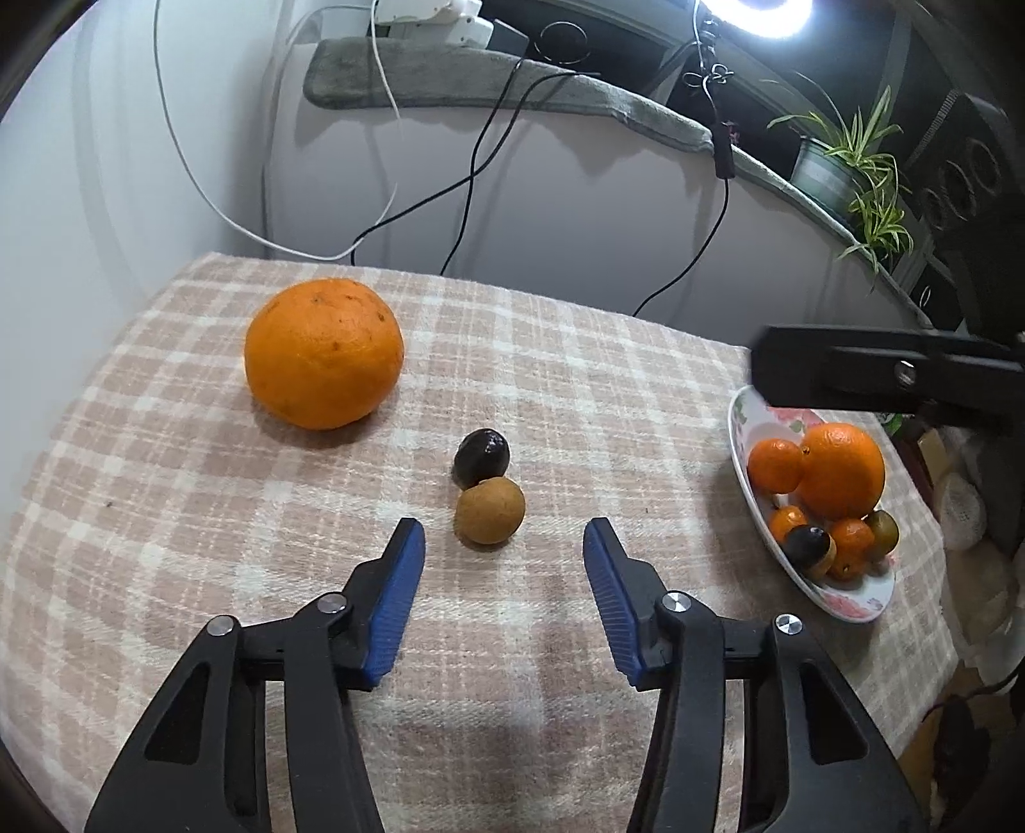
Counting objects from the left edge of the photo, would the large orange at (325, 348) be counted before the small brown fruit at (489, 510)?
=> Yes.
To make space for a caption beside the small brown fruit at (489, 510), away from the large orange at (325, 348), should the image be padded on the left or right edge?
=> Right.
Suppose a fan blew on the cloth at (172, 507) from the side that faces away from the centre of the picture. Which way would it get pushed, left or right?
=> Right.
